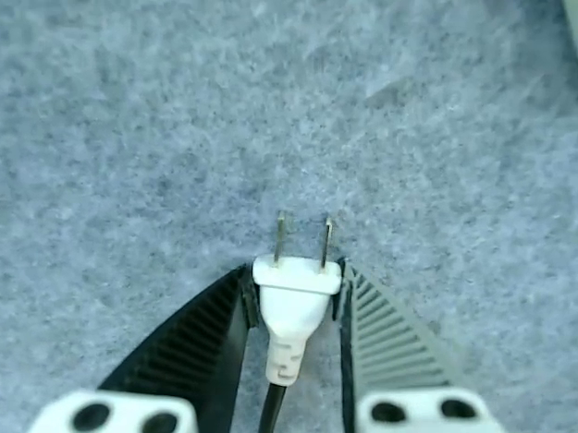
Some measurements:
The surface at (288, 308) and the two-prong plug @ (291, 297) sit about 0.3 centimeters from each other.
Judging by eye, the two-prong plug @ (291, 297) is 11.4 centimeters from the camera.
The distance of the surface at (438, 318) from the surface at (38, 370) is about 13.1 centimeters.
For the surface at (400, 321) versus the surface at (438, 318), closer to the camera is the surface at (400, 321).
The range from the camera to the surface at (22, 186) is 10.9 centimeters.
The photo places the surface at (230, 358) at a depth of 9.9 centimeters.
